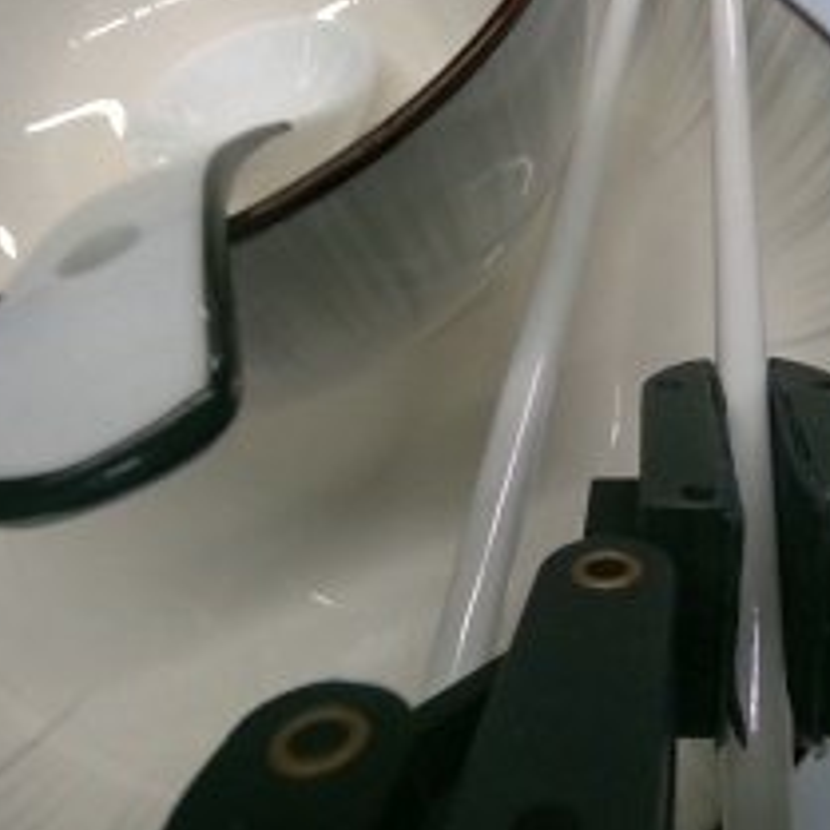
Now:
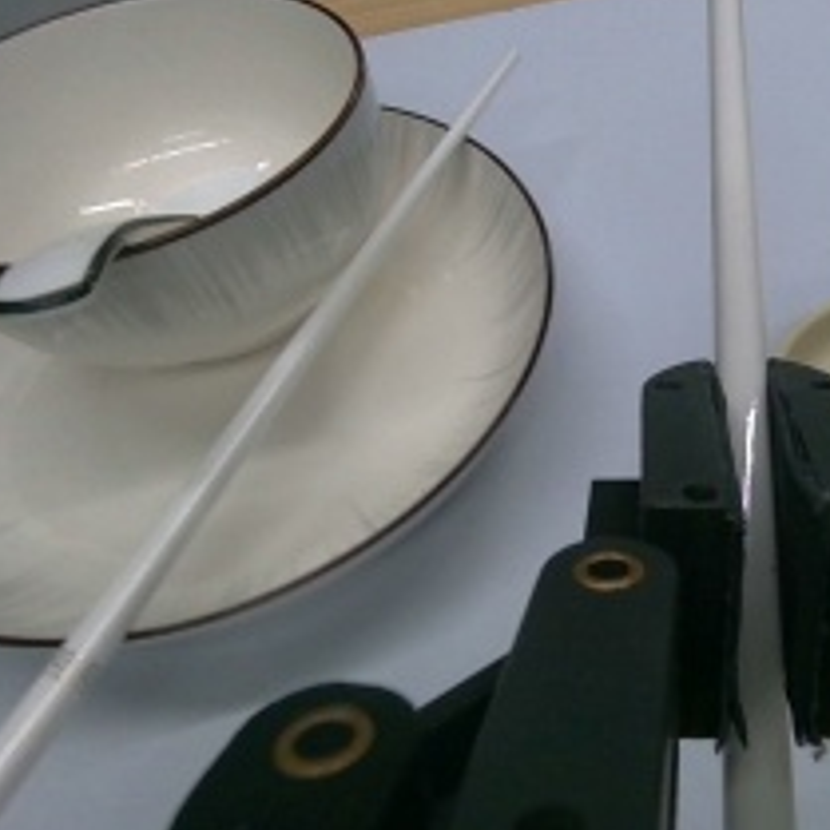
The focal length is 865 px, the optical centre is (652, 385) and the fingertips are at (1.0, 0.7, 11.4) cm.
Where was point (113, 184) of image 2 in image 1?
[71, 73]
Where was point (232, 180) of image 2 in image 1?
[275, 42]
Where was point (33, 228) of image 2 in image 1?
out of view
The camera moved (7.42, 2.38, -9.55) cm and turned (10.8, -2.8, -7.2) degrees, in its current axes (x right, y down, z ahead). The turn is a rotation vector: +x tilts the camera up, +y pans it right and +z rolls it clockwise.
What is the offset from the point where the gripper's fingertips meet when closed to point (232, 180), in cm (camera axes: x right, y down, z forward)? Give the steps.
Same point in image 1: (275, 42)
Lens distortion: small
Without the rotation = (275, 42) rotated by (-10.8, 2.8, 7.2) degrees = (377, 186)
Disparity in x = 377 - 232 = 145 px
Pixels from centre = 377 - 652 = -275 px
Depth = (focal length · move right - pixels from centre · move ahead) / disparity = (865 · 7.42 - (-275) · (-9.55)) / 145 = (6418.3 - 2626.25) / 145 = 3792.05 / 145 = 26.2 cm
Right of the camera = (x - centre x) · depth / focal length = (232 - 652) · 26.2 / 865 = -12.7 cm
Down from the camera = (y - centre y) · depth / focal length = (180 - 385) · 26.2 / 865 = -6.2 cm
From the fingertips = (right, down, depth) - fingertips = (-12.7, -6.2, 26.2) - (1.0, 0.7, 11.4) = (-13.7, -6.9, 14.8) cm
Between the fingers? no
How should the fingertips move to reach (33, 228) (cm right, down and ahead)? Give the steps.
Same point in image 1: out of view, so can't triangulate
Depth ≈ 23.1 cm
Right of the camera ≈ -16.7 cm
Down from the camera ≈ -4.3 cm
From the fingertips = (right, down, depth) - fingertips = (-16.7, -4.3, 23.1) - (1.0, 0.7, 11.4) = (-17.7, -5.0, 11.7) cm
Between the fingers? no
